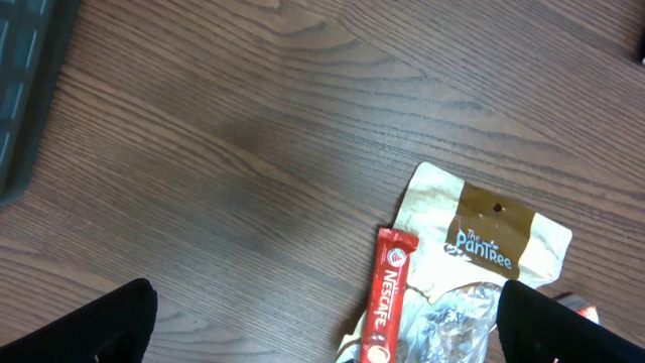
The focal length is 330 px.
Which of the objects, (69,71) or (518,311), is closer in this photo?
(518,311)

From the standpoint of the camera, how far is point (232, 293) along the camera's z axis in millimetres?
297

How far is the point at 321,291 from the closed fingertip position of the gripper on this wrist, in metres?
0.215

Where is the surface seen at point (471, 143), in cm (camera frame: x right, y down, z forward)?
(12.7, -3.3, 28.1)

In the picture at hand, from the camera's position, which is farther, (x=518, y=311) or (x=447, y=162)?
(x=447, y=162)

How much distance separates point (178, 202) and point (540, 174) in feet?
1.042

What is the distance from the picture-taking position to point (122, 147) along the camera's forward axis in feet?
0.893

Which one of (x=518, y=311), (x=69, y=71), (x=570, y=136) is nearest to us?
(x=518, y=311)

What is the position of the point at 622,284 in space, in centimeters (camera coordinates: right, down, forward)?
(28.3, 9.7, 30.7)

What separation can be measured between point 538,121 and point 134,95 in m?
0.340

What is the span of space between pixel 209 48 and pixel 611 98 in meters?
0.341

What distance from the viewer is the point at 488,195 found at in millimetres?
286

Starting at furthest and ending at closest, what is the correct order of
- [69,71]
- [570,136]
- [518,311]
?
[570,136], [69,71], [518,311]

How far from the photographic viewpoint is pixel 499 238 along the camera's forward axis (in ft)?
0.913

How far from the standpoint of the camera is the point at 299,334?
1.003 ft

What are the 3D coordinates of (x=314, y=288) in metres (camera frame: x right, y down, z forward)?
(-0.008, 0.097, 0.299)

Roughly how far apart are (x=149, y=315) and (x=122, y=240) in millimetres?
240

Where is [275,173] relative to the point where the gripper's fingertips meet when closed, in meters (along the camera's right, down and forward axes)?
(-0.040, -0.041, 0.185)

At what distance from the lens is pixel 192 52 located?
26.2cm

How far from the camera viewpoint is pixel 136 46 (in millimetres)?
260

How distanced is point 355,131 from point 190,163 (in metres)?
0.141

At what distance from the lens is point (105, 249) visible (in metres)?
0.286

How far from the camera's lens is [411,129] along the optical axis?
0.910 ft

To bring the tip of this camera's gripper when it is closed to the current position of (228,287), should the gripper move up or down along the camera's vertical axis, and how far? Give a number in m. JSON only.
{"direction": "down", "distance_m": 0.062}

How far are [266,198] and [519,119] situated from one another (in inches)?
8.96

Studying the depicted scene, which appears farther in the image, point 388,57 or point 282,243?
point 282,243

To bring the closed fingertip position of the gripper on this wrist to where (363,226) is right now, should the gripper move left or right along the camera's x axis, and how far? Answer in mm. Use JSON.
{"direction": "right", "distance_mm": 36}
